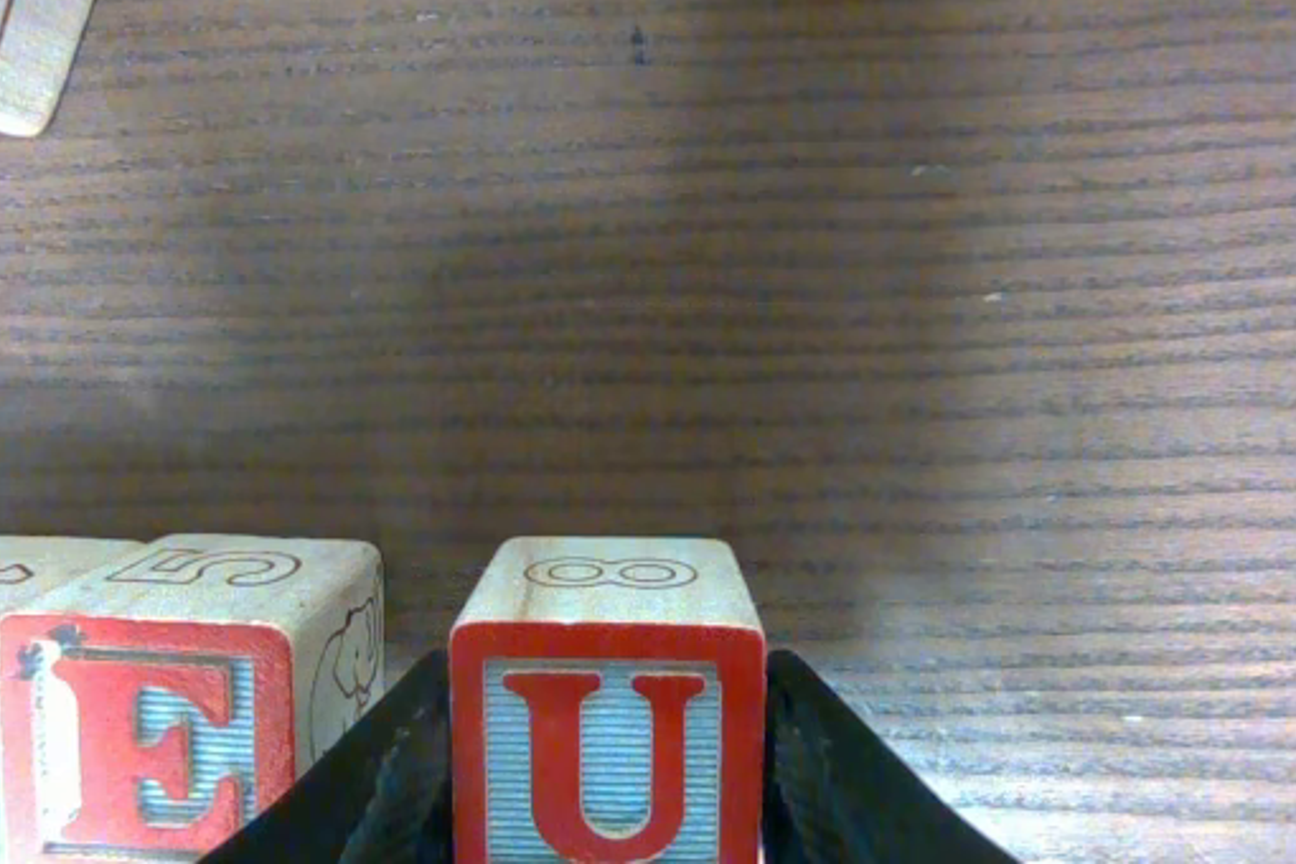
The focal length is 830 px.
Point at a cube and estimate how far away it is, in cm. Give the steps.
Location: (608, 636)
Edge pixels: (453, 701), (763, 701)
Span in pixels = 763 - 453 = 310 px
Physical span ≈ 2.9 cm
Depth = focal length × physical span / span in pixels = 830 × 2.9 / 310 = 7.8 cm
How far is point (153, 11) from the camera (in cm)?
10.1
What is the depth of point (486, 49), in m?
0.100
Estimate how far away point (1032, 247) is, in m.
0.101
